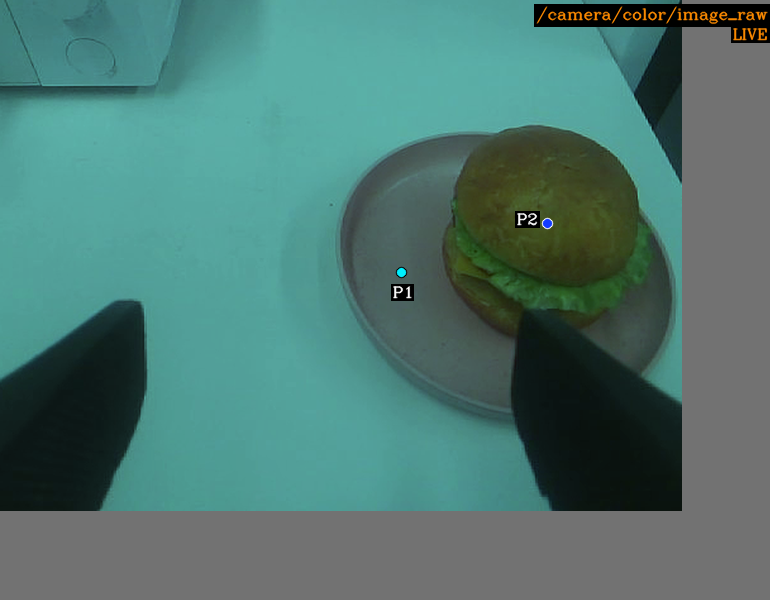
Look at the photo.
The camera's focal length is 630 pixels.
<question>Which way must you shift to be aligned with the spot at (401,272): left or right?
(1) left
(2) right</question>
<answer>(2) right</answer>
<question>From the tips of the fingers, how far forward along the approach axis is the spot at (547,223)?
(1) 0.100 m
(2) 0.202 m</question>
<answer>(2) 0.202 m</answer>
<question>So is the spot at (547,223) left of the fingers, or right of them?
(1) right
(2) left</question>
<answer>(1) right</answer>
